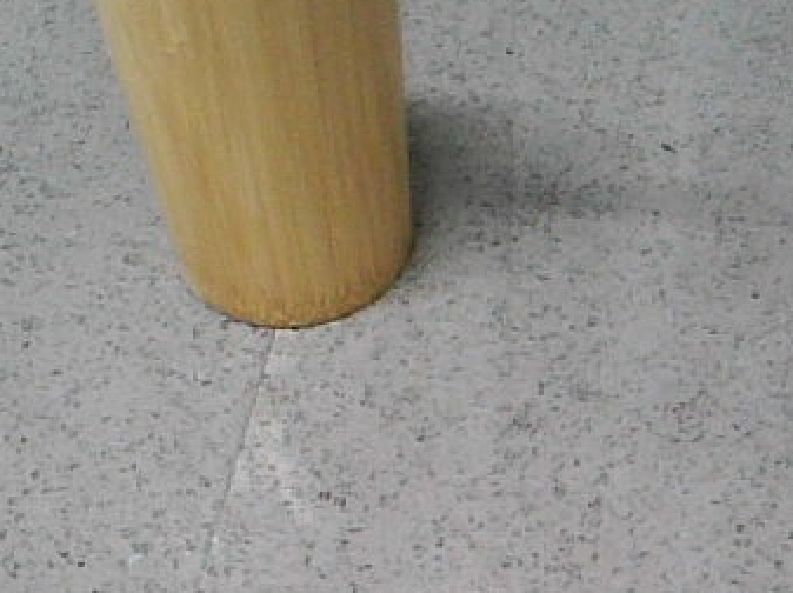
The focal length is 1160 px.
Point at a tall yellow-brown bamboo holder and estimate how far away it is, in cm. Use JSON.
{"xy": [255, 43], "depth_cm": 28.6}
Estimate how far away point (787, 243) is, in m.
0.40
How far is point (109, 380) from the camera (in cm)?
36.6
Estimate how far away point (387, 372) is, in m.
0.37
